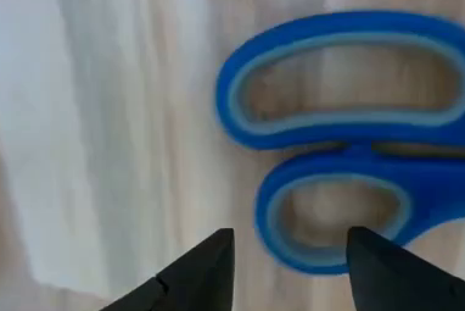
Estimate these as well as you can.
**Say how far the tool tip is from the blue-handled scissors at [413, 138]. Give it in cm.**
4.3 cm in a straight line.

